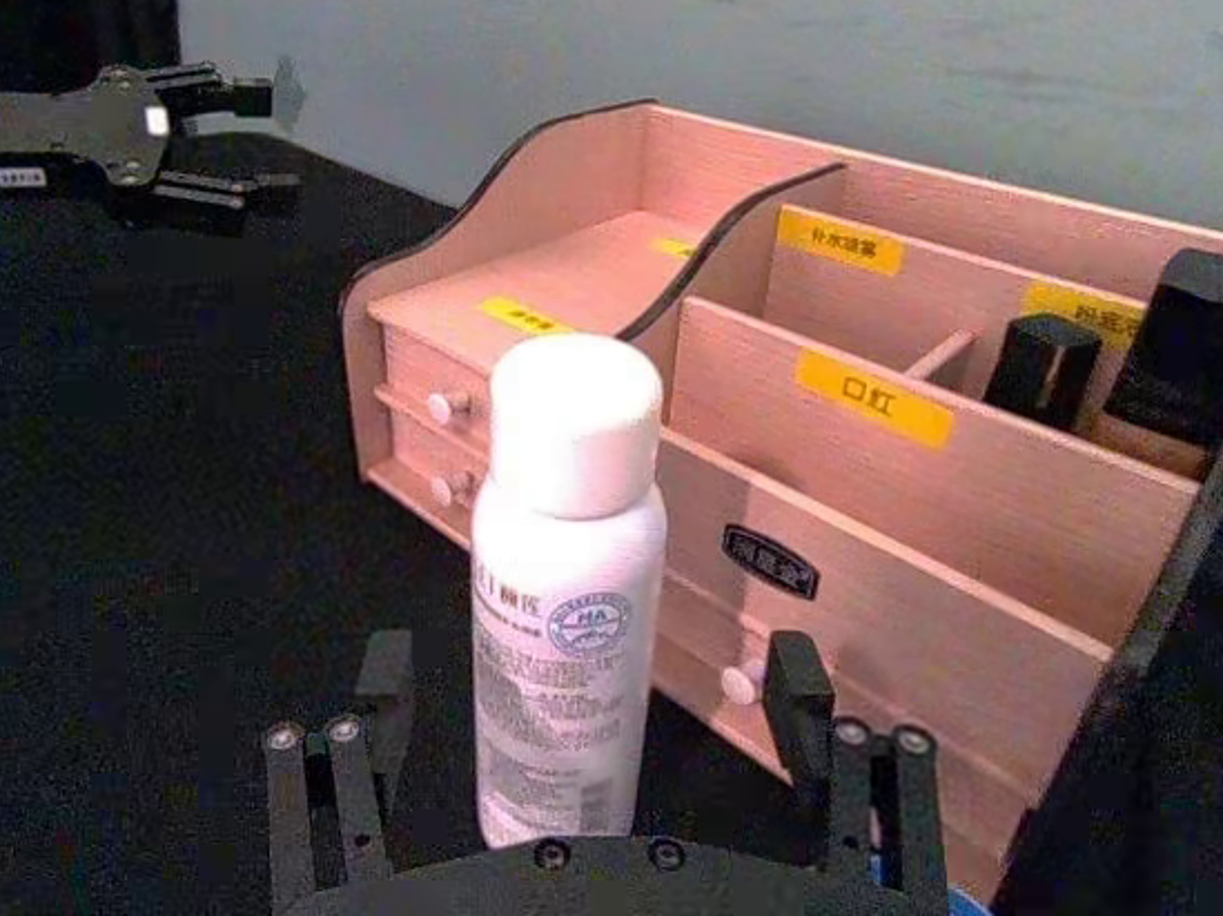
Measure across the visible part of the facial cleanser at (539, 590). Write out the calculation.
Real size ≈ 4.2 cm
Edges: (471, 590), (660, 590)
Apparent size = 660 - 471 = 189 px
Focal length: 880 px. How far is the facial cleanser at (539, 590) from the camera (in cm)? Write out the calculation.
Depth = focal length · real size / apparent size = 880 · 4.2 / 189 = 19.6 cm
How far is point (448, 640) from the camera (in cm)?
30.6
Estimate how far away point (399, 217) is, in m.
0.68
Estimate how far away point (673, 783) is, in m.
0.26
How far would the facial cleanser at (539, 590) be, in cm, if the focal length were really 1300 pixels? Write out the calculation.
Depth = focal length · real size / apparent size = 1300 · 4.2 / 189 = 28.9 cm
